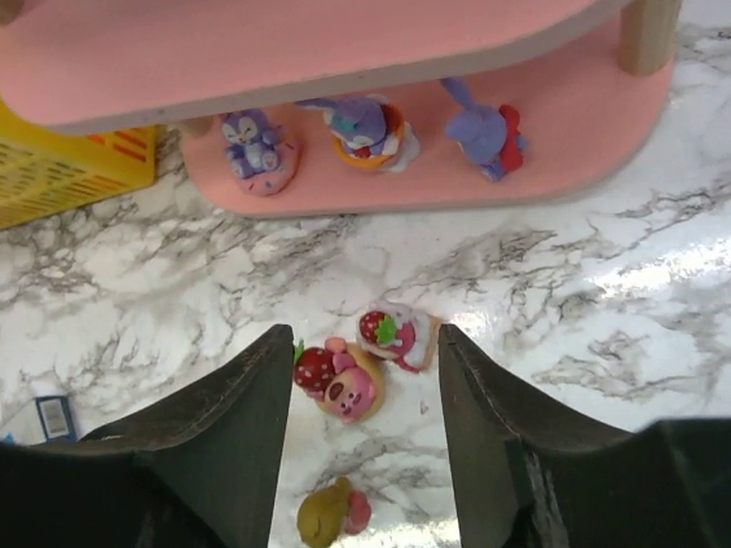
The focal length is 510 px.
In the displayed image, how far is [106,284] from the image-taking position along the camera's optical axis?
522 mm

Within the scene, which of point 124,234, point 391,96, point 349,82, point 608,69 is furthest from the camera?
point 124,234

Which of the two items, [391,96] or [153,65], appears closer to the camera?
[153,65]

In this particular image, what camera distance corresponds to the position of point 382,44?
0.645 feet

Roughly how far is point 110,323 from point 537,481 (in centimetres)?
53.2

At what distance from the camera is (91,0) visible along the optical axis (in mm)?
282

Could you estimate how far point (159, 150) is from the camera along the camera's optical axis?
52.1cm

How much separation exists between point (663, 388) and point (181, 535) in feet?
1.03

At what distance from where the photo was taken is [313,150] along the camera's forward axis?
405 millimetres

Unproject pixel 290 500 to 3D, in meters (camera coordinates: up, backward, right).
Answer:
(-0.176, -0.396, -0.058)

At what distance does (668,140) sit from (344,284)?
25.1 cm

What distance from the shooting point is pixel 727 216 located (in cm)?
30.2

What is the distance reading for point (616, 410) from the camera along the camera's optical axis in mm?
311

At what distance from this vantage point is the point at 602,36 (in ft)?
1.06

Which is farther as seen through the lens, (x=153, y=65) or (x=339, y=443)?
(x=339, y=443)

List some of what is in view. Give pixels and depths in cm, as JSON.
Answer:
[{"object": "pink toy", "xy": [343, 384], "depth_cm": 35.1}]

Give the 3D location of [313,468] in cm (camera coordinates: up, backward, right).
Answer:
(-15.0, -39.2, -3.9)

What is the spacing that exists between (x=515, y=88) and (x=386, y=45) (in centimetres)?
18.0
